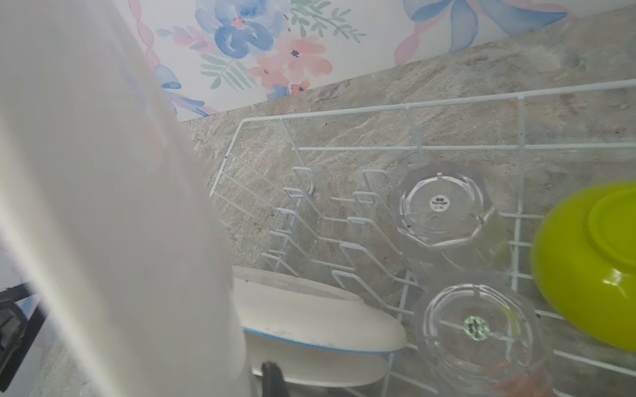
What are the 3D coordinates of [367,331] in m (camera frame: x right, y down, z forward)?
(0.029, 0.080, 0.238)

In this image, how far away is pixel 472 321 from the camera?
0.773 ft

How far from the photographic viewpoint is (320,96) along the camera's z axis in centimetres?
57.5

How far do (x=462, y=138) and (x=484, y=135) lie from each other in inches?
0.83

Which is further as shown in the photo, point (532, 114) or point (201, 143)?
point (201, 143)

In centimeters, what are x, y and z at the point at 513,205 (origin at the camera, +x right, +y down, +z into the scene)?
(18.0, 0.5, 37.6)

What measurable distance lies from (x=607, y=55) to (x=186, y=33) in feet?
1.792

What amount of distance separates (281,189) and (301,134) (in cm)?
9.7

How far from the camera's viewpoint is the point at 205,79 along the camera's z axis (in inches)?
25.20

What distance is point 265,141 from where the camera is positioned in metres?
0.580

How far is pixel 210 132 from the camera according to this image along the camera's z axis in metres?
0.665

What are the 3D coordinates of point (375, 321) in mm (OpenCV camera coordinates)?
(36, 78, 251)

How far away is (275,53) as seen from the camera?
1.860ft

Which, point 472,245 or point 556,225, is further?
point 556,225

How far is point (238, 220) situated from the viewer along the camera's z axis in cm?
51.7

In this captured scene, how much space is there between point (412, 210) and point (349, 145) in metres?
0.225

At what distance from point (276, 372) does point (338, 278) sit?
1.048 feet

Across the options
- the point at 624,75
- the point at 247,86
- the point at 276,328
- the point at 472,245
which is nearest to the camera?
the point at 276,328

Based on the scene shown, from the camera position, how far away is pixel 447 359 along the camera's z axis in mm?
230

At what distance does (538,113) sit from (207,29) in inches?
18.34

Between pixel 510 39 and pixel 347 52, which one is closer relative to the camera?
pixel 510 39

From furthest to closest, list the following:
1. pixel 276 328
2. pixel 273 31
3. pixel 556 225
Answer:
pixel 273 31, pixel 556 225, pixel 276 328

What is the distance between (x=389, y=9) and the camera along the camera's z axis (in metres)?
0.482
